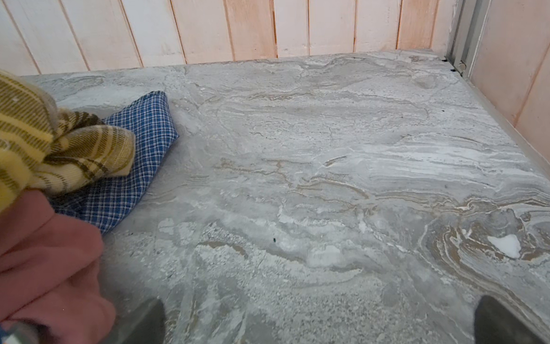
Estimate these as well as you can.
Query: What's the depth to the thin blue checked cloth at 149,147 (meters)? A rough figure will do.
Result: Roughly 0.30 metres
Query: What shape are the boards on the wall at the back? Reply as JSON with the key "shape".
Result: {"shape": "rectangular"}
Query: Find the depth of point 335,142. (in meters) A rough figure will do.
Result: Roughly 0.31 metres
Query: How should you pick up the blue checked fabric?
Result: Pinch a loose fold of it gently and lift slowly so it doesn't drag the other fabrics along.
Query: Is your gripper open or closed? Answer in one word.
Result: Open
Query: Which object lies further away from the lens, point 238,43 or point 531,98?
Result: Point 238,43
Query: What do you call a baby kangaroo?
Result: A joey
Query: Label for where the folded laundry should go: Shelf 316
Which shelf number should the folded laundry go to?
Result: The folded laundry should go to shelf 316.
